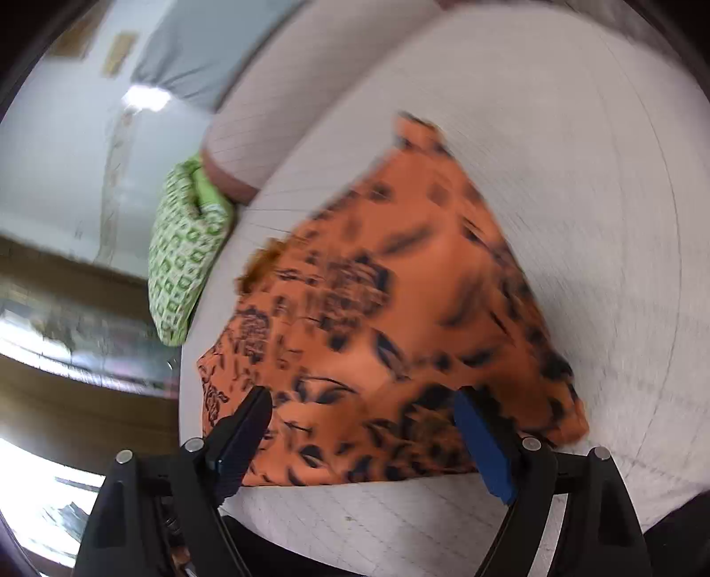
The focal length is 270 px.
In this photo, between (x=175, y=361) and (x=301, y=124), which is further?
(x=175, y=361)

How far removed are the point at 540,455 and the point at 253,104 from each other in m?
0.70

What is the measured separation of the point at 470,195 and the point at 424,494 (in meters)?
0.20

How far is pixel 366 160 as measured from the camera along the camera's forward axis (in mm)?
303

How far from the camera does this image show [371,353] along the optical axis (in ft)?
0.62

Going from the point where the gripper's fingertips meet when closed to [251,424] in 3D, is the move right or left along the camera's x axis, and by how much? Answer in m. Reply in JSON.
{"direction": "left", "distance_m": 0.042}

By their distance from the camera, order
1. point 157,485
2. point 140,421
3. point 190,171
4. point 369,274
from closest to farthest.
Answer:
point 157,485
point 369,274
point 190,171
point 140,421

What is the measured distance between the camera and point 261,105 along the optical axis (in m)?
0.45

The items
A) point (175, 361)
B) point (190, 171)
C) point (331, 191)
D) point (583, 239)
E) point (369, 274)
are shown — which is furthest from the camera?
point (175, 361)

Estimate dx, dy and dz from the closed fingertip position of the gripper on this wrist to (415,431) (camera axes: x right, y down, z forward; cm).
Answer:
(3.2, 3.6, 2.1)

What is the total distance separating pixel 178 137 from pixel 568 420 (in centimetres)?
113.8

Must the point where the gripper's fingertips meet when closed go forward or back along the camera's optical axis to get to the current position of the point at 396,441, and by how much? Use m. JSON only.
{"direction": "forward", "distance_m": 0.028}

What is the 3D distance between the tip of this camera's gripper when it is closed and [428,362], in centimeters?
4.9

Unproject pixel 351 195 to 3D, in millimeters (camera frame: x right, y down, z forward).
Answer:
(-9, -116, 256)

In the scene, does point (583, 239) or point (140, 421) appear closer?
point (583, 239)

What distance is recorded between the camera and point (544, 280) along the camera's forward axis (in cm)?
12.2

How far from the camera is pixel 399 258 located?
0.19m

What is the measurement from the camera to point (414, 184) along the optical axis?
193 millimetres

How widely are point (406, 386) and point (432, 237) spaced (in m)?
0.10

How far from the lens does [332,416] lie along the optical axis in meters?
0.20

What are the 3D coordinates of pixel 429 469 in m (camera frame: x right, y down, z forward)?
(0.041, 0.094, 0.137)

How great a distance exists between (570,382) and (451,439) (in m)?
0.07

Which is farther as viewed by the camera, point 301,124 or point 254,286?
point 301,124

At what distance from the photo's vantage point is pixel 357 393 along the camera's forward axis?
190mm

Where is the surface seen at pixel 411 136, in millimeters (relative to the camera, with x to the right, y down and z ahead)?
(44, -150, 199)

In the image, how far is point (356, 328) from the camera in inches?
8.09

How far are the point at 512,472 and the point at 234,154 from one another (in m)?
0.73
